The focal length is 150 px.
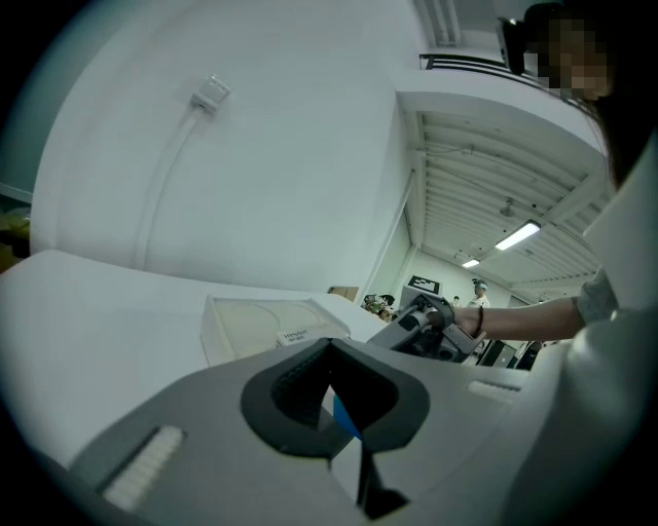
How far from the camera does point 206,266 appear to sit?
456 mm

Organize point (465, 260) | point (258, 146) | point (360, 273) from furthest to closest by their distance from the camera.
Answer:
point (465, 260) > point (360, 273) > point (258, 146)

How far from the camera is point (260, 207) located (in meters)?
0.543

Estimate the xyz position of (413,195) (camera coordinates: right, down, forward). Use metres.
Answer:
(1.498, -1.142, 2.386)

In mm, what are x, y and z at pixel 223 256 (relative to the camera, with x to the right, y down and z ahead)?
(-377, -17, 499)

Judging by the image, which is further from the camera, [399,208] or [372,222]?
[399,208]

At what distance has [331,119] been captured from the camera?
589 millimetres

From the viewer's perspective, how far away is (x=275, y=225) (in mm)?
627

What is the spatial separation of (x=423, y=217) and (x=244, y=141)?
12.023ft

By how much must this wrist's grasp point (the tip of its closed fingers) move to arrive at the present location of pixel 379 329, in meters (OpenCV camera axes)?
(0.214, 0.240, 0.503)

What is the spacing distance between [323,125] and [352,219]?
63.4 centimetres

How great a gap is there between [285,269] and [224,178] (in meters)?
0.494

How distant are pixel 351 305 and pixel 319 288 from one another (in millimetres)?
349

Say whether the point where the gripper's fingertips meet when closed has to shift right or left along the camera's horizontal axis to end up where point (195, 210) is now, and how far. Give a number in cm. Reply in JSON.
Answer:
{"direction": "left", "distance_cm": 40.6}

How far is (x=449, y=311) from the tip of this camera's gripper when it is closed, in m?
0.192

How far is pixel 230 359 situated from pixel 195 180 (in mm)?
485

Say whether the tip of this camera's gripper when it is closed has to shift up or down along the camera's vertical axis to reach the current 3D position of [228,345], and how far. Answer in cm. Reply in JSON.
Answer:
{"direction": "down", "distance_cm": 4.0}

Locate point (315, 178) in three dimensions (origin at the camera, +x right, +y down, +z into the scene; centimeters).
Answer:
(-6.1, -39.5, 68.5)

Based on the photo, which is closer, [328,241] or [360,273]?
[328,241]

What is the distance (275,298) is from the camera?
51.1 cm

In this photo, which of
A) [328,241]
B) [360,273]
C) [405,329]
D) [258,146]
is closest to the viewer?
[405,329]

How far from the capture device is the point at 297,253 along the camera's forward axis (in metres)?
0.801

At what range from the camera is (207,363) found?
17.4cm

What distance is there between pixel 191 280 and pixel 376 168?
131.8 centimetres

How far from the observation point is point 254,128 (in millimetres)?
391

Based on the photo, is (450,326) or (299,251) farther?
(299,251)

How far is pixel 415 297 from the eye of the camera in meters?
0.233
